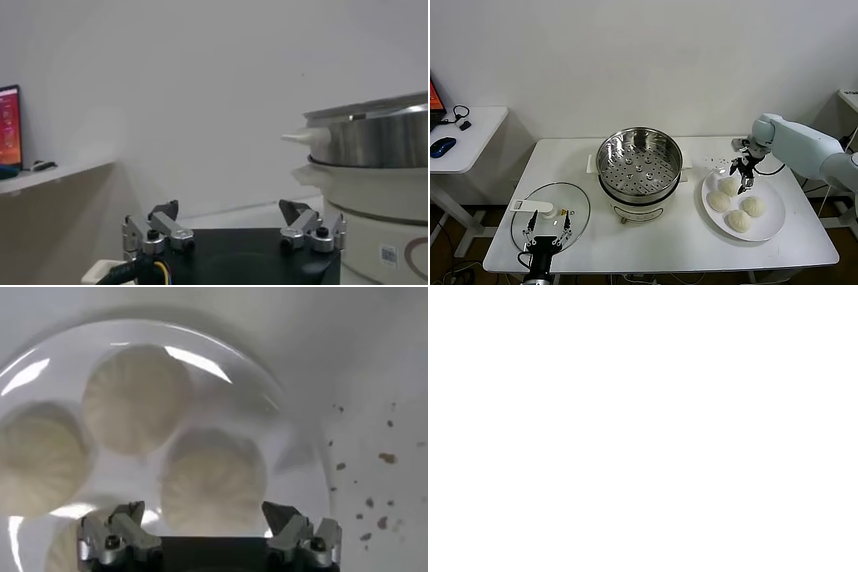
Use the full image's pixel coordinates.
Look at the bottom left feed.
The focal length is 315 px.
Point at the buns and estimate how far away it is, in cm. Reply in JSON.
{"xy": [134, 396], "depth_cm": 23.0}
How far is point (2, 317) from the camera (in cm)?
28.0
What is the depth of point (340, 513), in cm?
26.7
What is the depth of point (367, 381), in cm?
26.9
